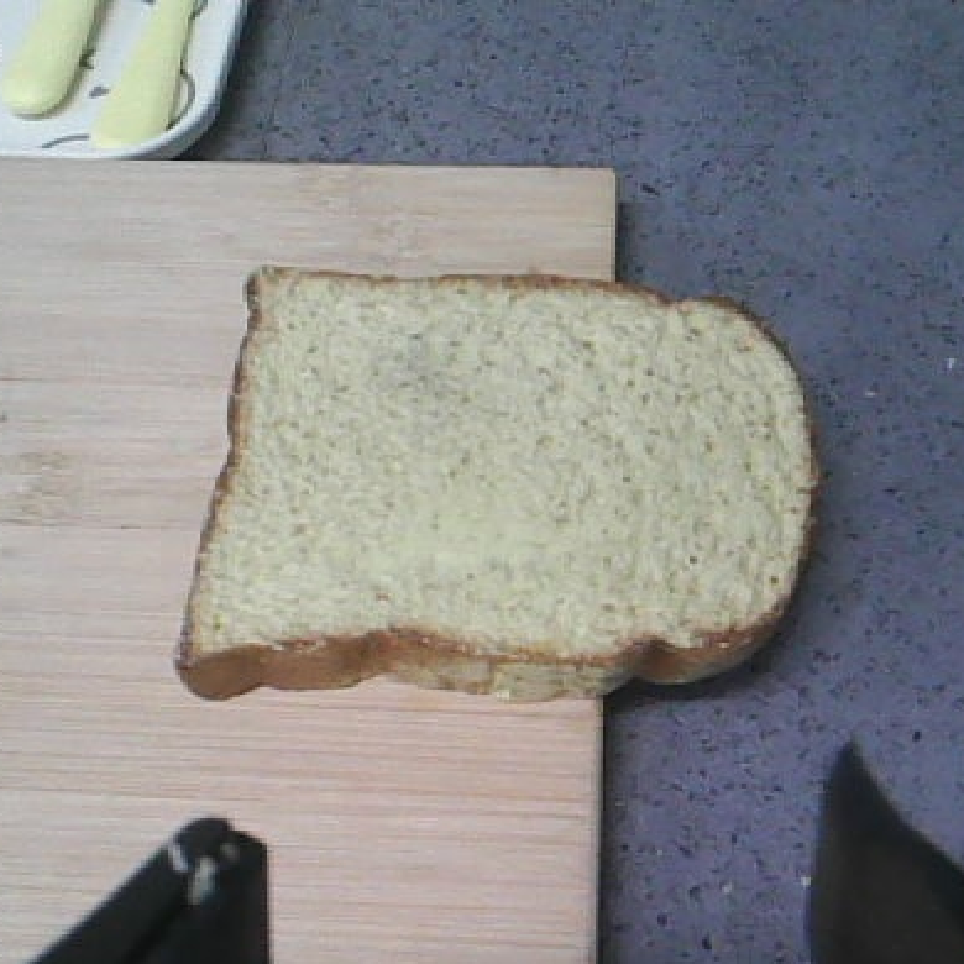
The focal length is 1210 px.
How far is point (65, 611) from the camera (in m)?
0.292
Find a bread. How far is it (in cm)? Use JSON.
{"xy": [525, 488], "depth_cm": 28.5}
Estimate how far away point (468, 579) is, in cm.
27.3
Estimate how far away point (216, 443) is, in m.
0.317
